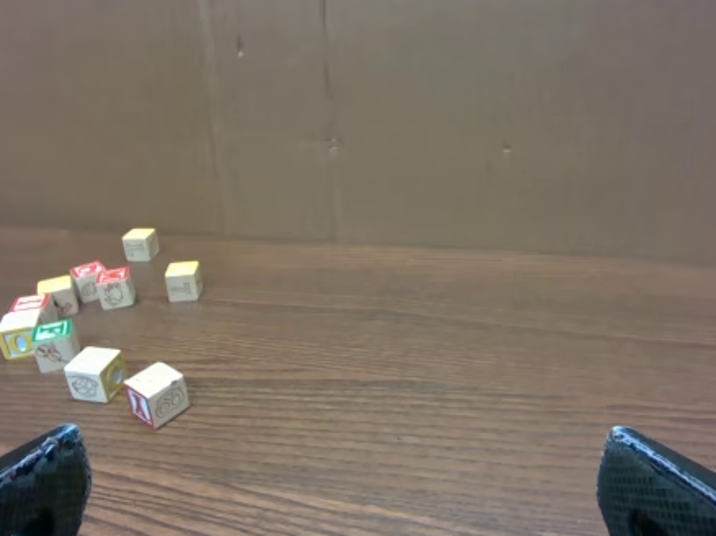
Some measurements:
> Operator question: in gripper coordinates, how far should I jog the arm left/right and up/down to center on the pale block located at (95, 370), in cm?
18.1 centimeters to the left; 16.3 centimeters down
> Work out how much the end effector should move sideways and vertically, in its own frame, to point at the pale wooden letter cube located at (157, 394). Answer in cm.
12.6 centimeters to the left; 16.2 centimeters down
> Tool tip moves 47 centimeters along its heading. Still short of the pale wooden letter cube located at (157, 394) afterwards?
no
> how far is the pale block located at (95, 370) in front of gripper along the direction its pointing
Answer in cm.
about 24.6 centimeters
